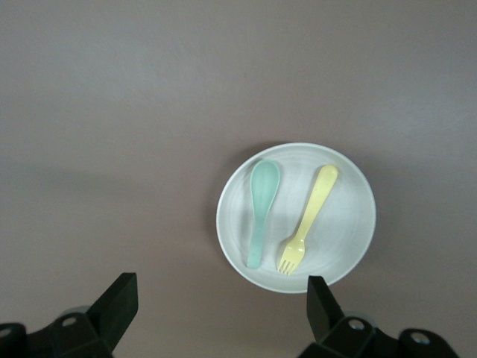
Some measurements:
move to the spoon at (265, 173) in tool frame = right by 4 centimetres; up by 6 centimetres; forward by 20 centimetres
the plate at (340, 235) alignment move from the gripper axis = right by 14 centimetres; down by 3 centimetres
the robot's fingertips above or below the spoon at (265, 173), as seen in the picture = below
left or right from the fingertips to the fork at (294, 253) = right
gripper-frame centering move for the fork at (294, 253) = right by 8 centimetres; down by 5 centimetres
